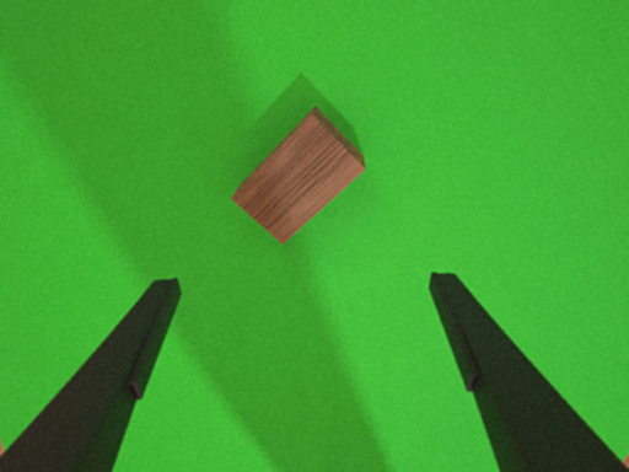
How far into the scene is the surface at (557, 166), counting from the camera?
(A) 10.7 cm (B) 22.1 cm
B
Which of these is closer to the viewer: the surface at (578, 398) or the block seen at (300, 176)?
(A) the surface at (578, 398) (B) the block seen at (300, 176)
B
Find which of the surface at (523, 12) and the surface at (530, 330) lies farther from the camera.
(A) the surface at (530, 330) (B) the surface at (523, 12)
A
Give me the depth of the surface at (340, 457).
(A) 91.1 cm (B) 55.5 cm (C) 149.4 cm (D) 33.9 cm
D
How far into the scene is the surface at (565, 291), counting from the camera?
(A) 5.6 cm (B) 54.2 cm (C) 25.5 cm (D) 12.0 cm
C
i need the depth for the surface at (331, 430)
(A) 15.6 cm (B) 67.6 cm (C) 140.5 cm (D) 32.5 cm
D
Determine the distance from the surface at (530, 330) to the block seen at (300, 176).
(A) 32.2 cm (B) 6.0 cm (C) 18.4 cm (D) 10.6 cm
C
